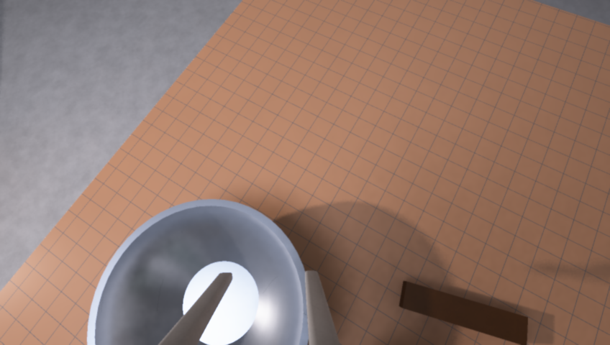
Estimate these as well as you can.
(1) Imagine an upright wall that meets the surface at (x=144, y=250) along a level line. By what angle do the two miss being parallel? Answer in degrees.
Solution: 33
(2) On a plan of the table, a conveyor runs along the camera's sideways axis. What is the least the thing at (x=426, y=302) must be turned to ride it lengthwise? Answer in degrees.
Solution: 16
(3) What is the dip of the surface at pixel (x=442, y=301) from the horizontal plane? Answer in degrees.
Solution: 0
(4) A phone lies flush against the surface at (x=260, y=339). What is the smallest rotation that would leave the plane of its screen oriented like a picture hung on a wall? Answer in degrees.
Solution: 53
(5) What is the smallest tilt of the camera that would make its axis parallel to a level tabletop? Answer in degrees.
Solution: 71
